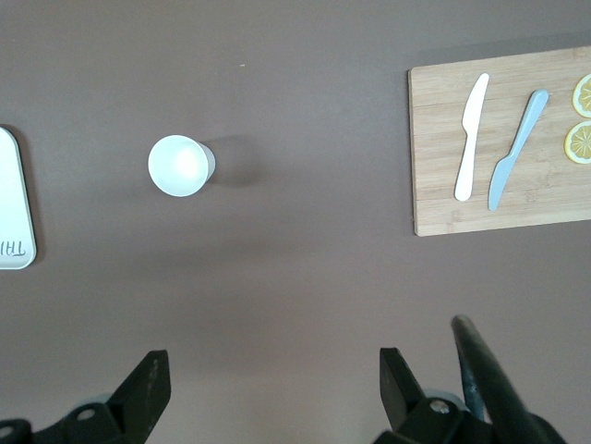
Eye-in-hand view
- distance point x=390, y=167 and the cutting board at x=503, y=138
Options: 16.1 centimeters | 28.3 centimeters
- 16.1 centimeters
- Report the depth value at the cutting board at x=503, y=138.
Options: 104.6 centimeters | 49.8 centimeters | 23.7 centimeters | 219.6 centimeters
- 49.8 centimeters
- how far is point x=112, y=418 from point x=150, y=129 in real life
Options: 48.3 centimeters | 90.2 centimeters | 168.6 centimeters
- 48.3 centimeters
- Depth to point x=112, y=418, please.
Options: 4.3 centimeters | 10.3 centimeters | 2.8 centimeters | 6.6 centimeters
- 10.3 centimeters
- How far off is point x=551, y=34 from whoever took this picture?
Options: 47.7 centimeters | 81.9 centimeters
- 47.7 centimeters
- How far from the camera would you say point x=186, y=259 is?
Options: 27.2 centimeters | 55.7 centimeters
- 55.7 centimeters
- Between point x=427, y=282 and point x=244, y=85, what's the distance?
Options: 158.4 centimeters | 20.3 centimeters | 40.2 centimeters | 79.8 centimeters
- 40.2 centimeters
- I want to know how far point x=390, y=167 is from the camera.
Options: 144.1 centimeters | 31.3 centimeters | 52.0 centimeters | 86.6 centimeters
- 52.0 centimeters
